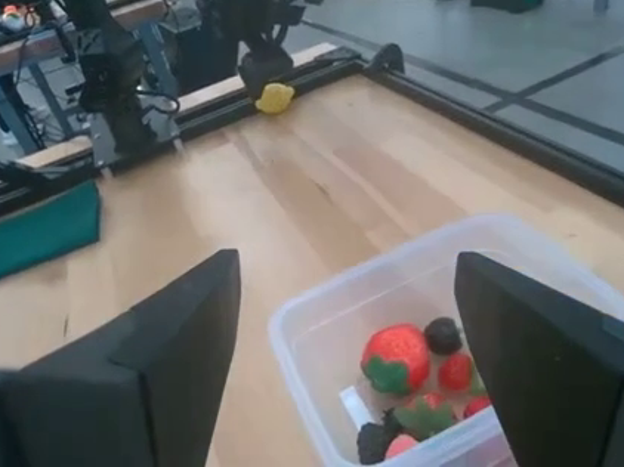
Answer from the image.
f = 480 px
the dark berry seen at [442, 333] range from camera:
13 in.
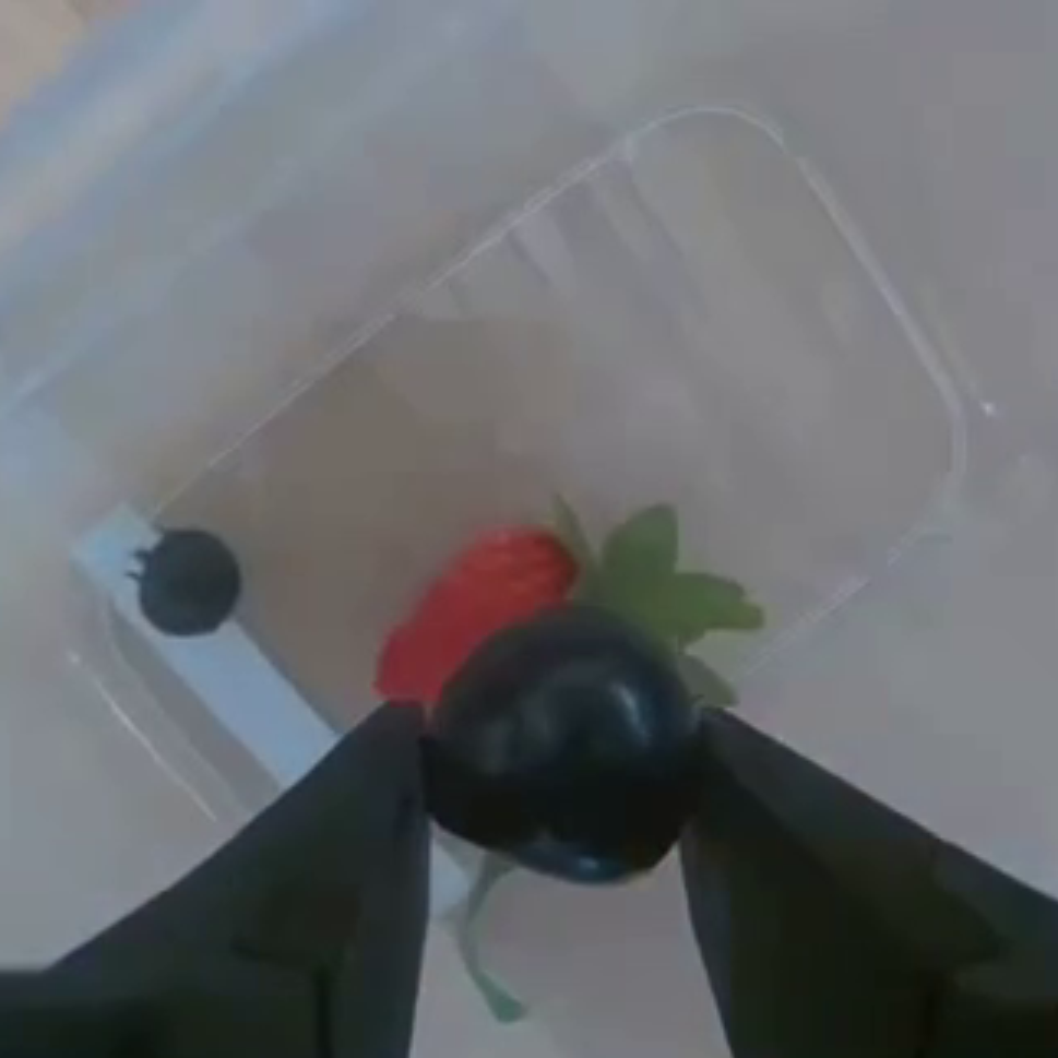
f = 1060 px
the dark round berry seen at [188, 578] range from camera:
6 in.
